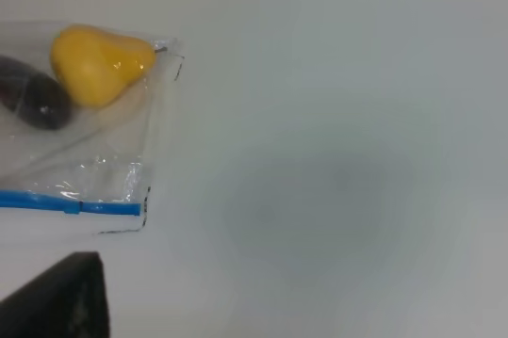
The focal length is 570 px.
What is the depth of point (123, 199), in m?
0.461
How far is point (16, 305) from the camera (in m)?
0.094
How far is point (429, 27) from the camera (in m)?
0.583
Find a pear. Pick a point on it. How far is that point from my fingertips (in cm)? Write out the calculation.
Where the fingertips would meet: pixel (321, 292), depth ≈ 12.0 cm
Pear: pixel (95, 62), depth ≈ 46.4 cm
Forward = object depth - fingertip depth = 46.4 - 12.0 = 34.4 cm
Right of the fingertips ≈ -17.0 cm
Down from the fingertips ≈ -9.9 cm
Total distance = √(forward² + right² + down²) = √(34.4² + (-17.0)² + (-9.9)²) = 39.6 cm
